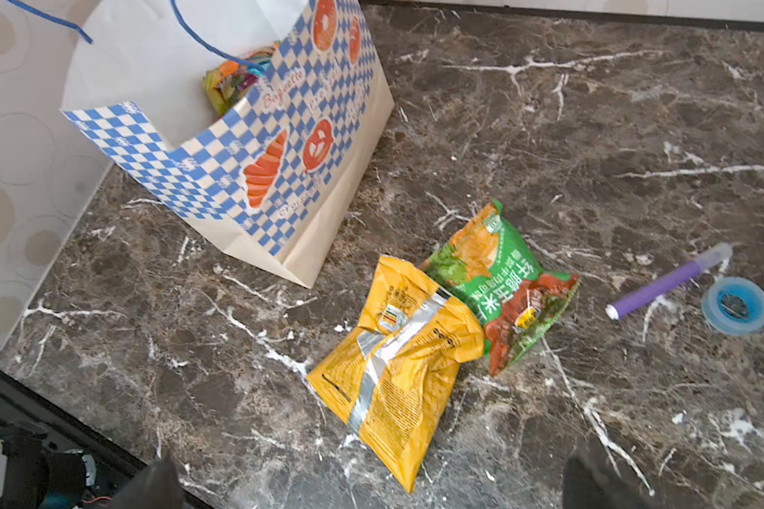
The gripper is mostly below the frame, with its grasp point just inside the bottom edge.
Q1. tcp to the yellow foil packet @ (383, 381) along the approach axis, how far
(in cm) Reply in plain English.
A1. The forward offset of the yellow foil packet @ (383, 381) from the gripper's fingertips along the approach axis is 26.4 centimeters.

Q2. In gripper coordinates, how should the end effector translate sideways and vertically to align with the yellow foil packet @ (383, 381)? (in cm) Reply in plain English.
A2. The sideways and vertical offset from the gripper's axis to the yellow foil packet @ (383, 381) is 0.7 centimeters to the right and 23.1 centimeters down.

